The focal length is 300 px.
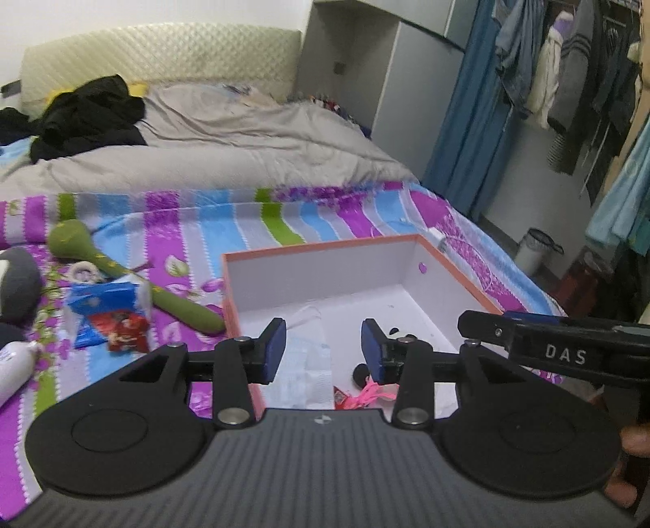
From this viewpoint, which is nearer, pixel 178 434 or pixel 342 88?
pixel 178 434

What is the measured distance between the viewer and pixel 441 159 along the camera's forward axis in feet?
7.642

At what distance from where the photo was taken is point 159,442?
0.046 metres

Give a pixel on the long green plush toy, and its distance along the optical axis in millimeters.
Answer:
(184, 309), 411 millimeters

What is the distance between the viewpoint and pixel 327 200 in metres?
0.727

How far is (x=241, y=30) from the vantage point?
1431 millimetres

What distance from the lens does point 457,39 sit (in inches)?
65.57

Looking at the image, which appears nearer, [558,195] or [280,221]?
[280,221]

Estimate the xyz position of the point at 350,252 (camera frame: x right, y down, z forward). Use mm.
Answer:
(42, -4, 477)

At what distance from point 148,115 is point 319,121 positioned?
669 millimetres

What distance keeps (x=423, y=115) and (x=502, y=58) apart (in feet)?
3.391

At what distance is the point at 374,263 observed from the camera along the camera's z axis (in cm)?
51.5

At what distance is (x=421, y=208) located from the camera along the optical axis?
81.1cm

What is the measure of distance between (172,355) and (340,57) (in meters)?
2.336

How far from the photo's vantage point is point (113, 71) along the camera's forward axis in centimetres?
118.5

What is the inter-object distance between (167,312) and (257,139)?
26.09 inches

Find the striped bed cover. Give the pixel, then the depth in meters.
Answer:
(325, 219), 0.716 meters

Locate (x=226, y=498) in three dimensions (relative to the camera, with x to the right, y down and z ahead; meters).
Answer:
(-0.016, 0.040, 0.036)
